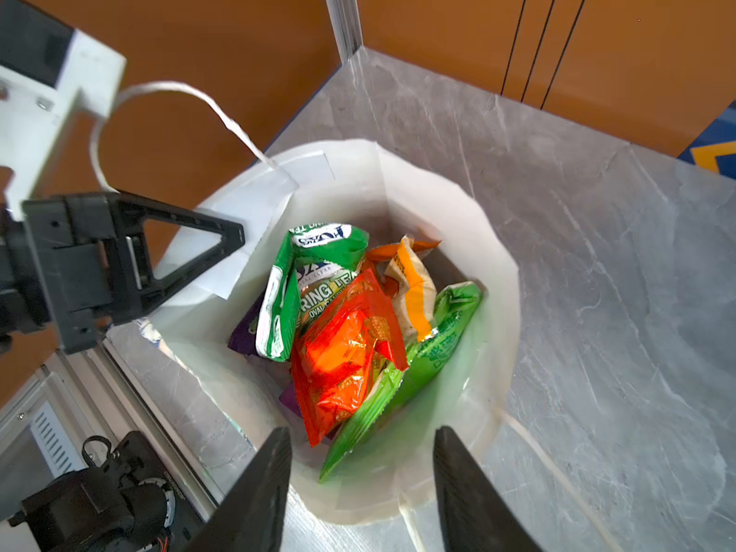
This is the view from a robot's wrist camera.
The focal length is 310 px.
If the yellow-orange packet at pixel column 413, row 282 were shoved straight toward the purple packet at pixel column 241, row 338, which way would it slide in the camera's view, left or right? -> Left
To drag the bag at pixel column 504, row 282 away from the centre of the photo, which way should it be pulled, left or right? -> Right
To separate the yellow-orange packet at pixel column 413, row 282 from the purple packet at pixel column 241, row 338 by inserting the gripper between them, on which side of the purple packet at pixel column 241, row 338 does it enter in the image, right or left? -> Right
